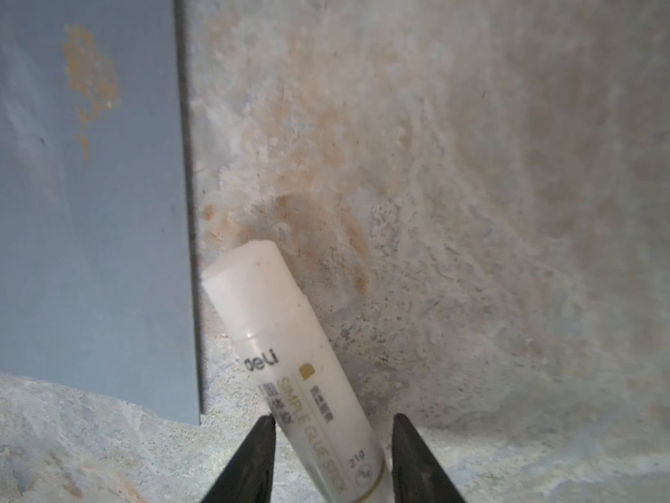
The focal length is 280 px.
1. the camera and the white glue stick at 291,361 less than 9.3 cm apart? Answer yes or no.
yes
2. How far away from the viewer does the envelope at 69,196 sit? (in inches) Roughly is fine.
about 4 in
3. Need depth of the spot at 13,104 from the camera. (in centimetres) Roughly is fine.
about 9 cm
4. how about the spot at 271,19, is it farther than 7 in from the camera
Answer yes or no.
no
